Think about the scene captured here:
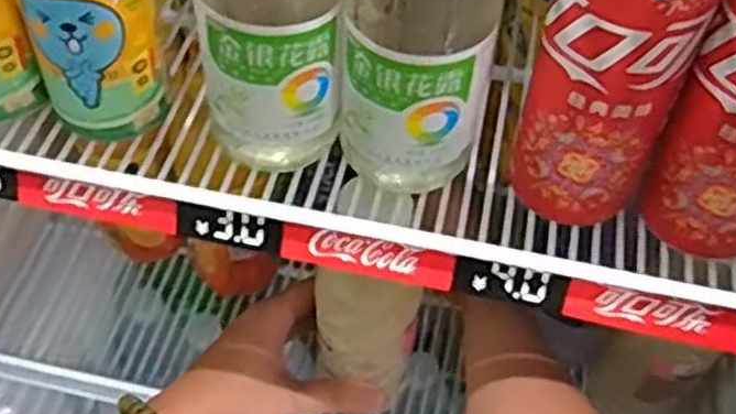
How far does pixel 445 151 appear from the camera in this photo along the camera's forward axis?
1.203 ft

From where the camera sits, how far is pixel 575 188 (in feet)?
1.184

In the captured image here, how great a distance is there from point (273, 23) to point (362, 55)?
37 mm

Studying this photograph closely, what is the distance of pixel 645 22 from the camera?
0.956ft

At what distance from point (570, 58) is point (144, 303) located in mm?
551

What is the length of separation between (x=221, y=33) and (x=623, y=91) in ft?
0.509

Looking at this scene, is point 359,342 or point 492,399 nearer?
point 492,399

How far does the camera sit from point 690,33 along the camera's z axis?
0.298 meters

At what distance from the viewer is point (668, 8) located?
285 mm

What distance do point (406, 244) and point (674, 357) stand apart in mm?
246

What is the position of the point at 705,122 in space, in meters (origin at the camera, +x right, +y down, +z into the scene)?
(0.130, -0.032, 0.328)

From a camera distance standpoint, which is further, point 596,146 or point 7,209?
point 7,209

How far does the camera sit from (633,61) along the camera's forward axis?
0.304m

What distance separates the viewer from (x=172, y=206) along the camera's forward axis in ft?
1.255

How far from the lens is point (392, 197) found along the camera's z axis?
15.43 inches

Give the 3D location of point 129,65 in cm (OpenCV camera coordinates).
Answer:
(-10.5, -6.2, 37.2)

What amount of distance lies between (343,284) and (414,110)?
176mm

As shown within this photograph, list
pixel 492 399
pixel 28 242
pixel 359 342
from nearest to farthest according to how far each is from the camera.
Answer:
pixel 492 399 < pixel 359 342 < pixel 28 242

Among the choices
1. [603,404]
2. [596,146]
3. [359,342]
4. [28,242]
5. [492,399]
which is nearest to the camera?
[596,146]

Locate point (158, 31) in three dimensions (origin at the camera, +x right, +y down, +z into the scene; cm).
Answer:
(-9.4, -7.9, 38.0)

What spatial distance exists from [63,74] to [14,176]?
0.056 meters

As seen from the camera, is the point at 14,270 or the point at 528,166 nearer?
the point at 528,166

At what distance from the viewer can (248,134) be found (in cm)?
37.6
